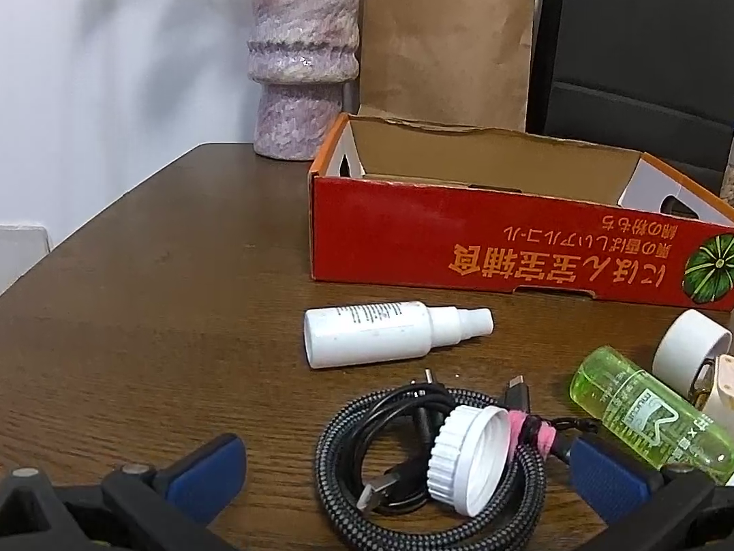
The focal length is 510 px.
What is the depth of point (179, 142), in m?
0.665
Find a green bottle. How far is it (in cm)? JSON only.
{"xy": [655, 422], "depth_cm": 19.6}
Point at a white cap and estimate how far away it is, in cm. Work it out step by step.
Pixel: (470, 449)
Edges: (453, 507), (483, 408)
Span in the image = √((483 - 453)² + (507 - 408)²) = 103 px
Actual span ≈ 3.6 cm
Depth = focal length × actual span / span in the image = 510 × 3.6 / 103 = 17.8 cm
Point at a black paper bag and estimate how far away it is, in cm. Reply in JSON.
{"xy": [640, 56], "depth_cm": 49.0}
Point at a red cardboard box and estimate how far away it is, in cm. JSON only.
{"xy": [429, 206], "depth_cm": 29.6}
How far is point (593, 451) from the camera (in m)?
0.123
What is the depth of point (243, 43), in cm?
59.5
